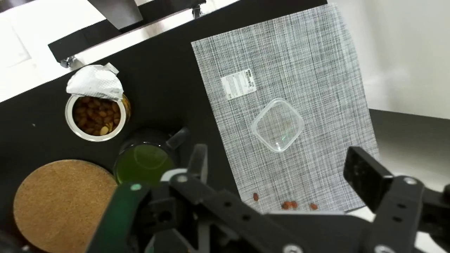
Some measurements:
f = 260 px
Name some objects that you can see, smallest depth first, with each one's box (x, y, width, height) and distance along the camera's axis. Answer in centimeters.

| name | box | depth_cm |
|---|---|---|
| black mug | [113, 127, 76, 59] | 37.8 |
| can of almonds | [65, 95, 66, 47] | 42.1 |
| round cork trivet | [13, 160, 104, 93] | 45.8 |
| white paper label | [221, 69, 36, 31] | 50.5 |
| grey woven placemat | [192, 4, 186, 208] | 53.0 |
| clear plastic container | [251, 98, 53, 54] | 53.9 |

